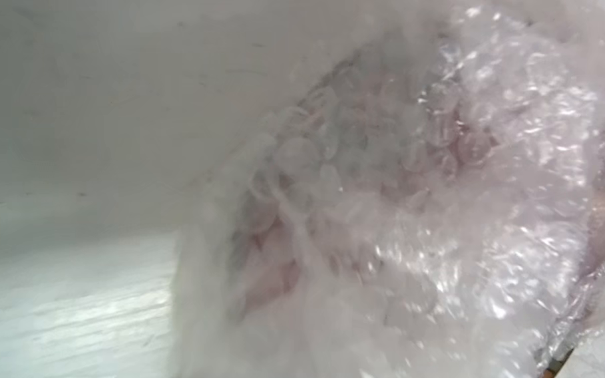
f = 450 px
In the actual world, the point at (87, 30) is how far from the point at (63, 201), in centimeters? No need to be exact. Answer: 4 centimeters
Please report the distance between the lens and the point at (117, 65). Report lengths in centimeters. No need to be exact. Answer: 13 centimeters
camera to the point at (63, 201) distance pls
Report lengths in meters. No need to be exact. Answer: 0.14 meters
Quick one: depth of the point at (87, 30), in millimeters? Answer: 126 millimeters
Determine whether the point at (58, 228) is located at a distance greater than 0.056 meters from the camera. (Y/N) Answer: Y
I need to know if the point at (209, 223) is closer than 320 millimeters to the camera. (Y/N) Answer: Y
